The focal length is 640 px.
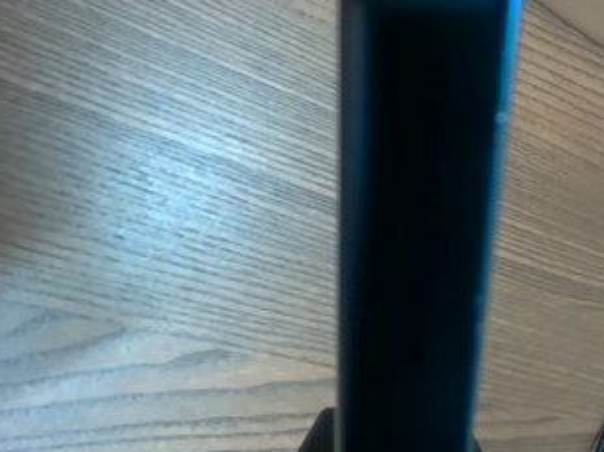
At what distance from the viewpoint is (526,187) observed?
1.331 feet

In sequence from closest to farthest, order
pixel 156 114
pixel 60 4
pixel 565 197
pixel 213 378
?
pixel 60 4 < pixel 156 114 < pixel 213 378 < pixel 565 197

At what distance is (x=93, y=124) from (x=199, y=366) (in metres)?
0.127

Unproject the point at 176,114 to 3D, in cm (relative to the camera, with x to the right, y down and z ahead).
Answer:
(-5.8, -5.2, 30.7)

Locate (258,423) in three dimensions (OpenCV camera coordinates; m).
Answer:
(-0.022, 0.104, 0.343)

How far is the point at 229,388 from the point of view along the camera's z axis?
0.334 m

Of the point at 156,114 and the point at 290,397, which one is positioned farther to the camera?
the point at 290,397

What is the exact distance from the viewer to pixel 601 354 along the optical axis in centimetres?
45.5

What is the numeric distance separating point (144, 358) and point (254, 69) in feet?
0.492

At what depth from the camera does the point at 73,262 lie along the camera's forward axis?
0.296m

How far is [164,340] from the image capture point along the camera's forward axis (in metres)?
0.317

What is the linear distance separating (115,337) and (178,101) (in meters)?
0.114

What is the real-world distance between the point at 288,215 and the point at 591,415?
0.292 m

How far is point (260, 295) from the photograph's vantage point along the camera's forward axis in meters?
0.336

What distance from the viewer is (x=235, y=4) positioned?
31.3 centimetres

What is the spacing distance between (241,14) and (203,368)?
17.6 centimetres

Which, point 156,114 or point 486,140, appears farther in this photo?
point 156,114

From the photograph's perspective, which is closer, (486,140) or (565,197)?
(486,140)

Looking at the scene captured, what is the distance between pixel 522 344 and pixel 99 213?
28.1 cm

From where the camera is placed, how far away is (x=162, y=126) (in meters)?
0.305

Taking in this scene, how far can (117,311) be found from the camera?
30.6 cm

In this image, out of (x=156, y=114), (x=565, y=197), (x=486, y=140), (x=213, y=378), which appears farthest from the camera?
(x=565, y=197)

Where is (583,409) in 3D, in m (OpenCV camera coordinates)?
(0.207, 0.135, 0.452)
